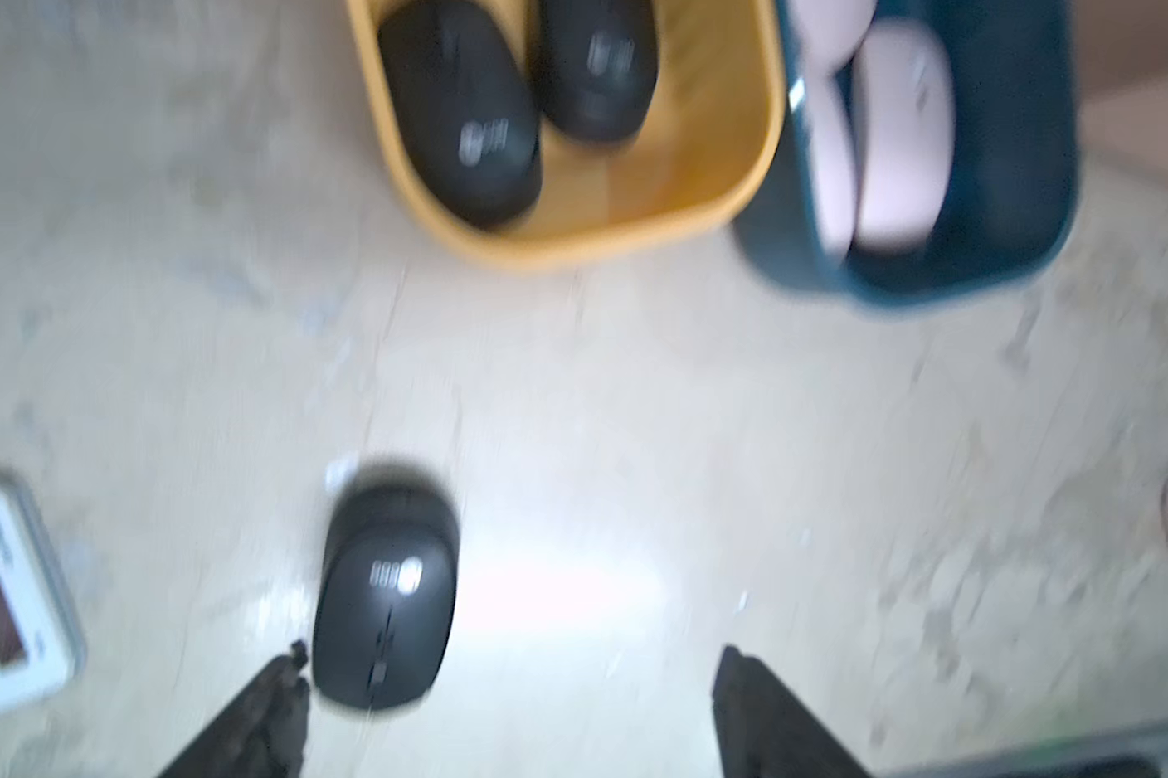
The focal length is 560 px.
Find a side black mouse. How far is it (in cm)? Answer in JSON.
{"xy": [456, 84], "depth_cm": 22.5}
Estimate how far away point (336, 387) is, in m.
0.247
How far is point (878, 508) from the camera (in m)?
0.329
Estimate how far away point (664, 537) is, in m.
0.293
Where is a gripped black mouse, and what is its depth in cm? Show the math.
Location: (384, 609)
Endpoints: (322, 586), (454, 604)
Size in the image = sqrt((454 - 322)^2 + (604 - 586)^2) = 133 px
Actual size: about 5.5 cm
Depth = focal length * actual size / size in the image = 560 * 5.5 / 133 = 23.2 cm
